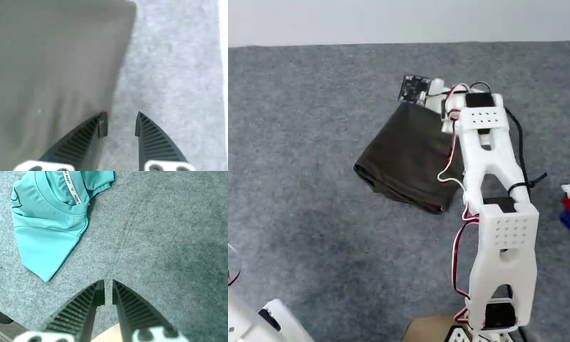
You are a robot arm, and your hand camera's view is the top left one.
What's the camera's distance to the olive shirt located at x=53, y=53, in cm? It's roughly 13.1 cm from the lens.
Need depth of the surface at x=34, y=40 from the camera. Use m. It's 0.125 m away.
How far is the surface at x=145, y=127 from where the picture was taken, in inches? 4.3 in from the camera.
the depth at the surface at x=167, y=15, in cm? Close to 18.1 cm.
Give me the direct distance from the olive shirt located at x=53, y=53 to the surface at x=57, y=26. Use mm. That's roughly 22 mm.
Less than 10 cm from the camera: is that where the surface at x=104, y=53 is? No.
